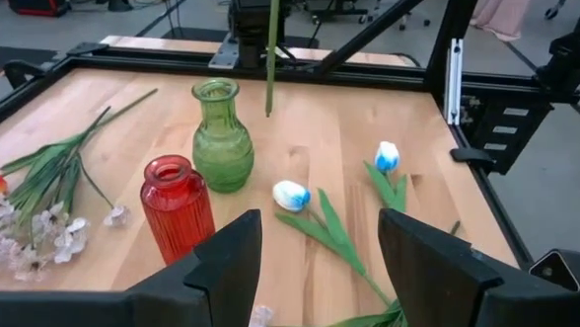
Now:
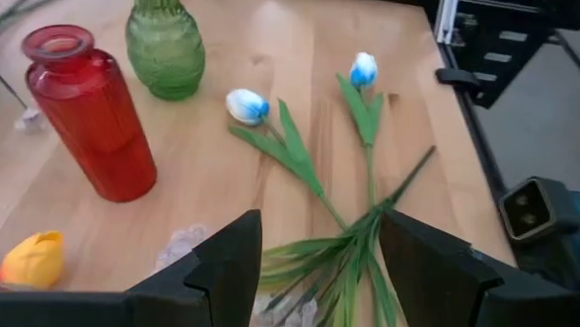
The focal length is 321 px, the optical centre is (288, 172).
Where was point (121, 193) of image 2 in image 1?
hidden
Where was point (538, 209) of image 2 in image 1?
[563, 279]
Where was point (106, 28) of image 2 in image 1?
[168, 132]
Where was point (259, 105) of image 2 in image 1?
[302, 194]
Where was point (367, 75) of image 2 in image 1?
[391, 161]
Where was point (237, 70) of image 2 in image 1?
[277, 162]
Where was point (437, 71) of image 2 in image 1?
[451, 151]
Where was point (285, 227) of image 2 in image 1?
[335, 305]
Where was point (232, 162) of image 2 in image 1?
[282, 246]
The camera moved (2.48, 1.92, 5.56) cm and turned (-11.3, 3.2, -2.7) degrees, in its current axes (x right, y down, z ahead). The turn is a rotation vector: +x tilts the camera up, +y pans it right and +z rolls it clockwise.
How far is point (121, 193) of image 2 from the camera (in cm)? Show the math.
In image 1: hidden, so can't triangulate
Estimated depth ≈ 26.0 cm
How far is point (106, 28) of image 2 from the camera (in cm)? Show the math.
In image 1: (168, 132)
Lens distortion: small
With the camera's turn undone = (168, 132) rotated by (11.3, -3.2, 2.7) degrees = (144, 57)
Parallax in x = 144 - 106 = 38 px
Pixels from centre = 144 - 288 = -144 px
Depth = (focal length × move right - pixels from centre × move ahead) / parallax = (321 × 2.48 - (-144) × 5.56) / 38 = (796.08 - (-800.64)) / 38 = 1596.72 / 38 = 42.0 cm
